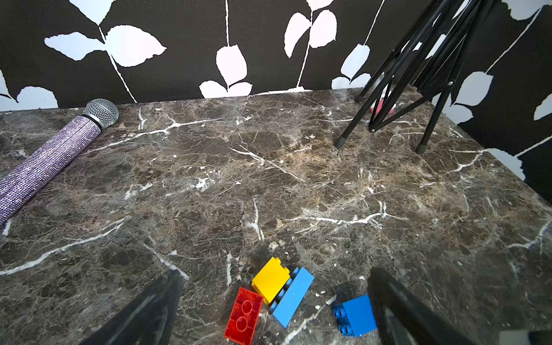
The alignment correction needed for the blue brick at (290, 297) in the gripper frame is 2.3 cm to the right and 14.9 cm down.
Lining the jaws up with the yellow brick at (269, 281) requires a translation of 0.2 cm to the left and 13.9 cm down.
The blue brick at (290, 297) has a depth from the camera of 23.4 cm.
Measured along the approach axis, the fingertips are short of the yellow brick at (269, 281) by 9.3 cm.
